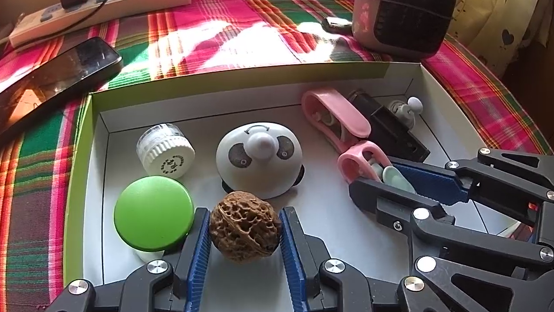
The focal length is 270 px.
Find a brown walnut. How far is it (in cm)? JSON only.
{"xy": [245, 225], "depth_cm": 10.5}
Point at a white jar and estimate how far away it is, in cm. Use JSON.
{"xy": [165, 152], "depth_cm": 12.4}
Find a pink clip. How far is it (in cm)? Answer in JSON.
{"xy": [327, 109], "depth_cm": 16.0}
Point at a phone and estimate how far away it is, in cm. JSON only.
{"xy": [86, 66], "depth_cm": 19.3}
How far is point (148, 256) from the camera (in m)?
0.107
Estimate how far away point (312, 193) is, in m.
0.143
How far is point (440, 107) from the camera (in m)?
0.163
